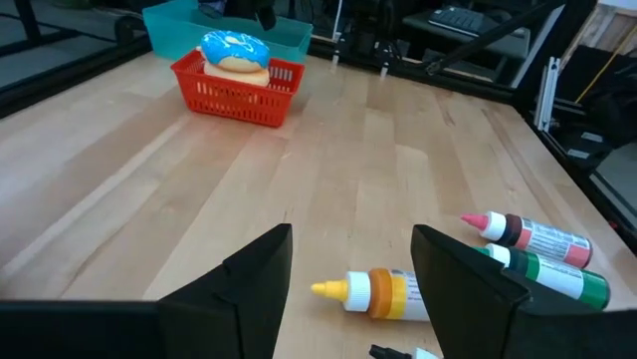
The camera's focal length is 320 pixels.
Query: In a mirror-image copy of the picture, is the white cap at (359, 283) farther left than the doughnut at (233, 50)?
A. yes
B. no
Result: A
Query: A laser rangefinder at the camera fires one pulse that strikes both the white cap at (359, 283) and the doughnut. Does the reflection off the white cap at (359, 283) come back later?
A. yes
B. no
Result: B
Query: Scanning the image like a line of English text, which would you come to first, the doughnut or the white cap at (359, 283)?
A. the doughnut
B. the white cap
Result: A
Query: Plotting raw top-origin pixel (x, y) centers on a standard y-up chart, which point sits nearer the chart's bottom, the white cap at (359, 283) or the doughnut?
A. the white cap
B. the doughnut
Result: B
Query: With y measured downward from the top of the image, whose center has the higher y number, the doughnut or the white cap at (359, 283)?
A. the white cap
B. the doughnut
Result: A
